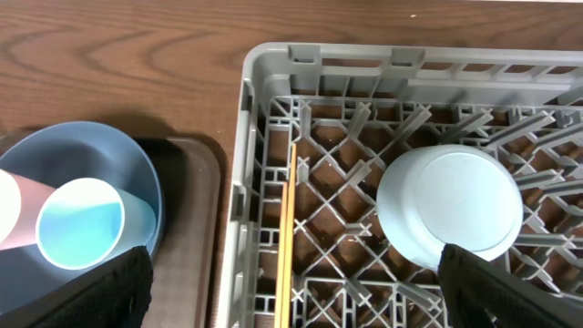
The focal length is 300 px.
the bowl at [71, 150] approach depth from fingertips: 24.5 centimetres
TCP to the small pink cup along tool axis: 15.6 centimetres
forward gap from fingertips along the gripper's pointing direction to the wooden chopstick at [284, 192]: 20.4 centimetres
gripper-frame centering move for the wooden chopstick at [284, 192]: 0.6 centimetres to the left / 9.0 centimetres down
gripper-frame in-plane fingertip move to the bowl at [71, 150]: 25.7 centimetres to the left / 5.9 centimetres down
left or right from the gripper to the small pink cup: left
